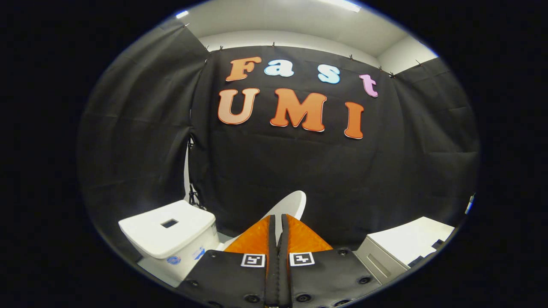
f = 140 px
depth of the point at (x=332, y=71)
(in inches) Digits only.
34.7
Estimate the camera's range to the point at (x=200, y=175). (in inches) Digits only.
45.3
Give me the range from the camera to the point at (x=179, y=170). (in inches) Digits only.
38.2
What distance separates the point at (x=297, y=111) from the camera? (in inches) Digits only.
36.0
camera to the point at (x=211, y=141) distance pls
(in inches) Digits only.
41.2
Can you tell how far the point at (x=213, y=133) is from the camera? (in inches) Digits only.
40.5
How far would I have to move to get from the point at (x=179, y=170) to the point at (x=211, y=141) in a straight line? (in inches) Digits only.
17.0
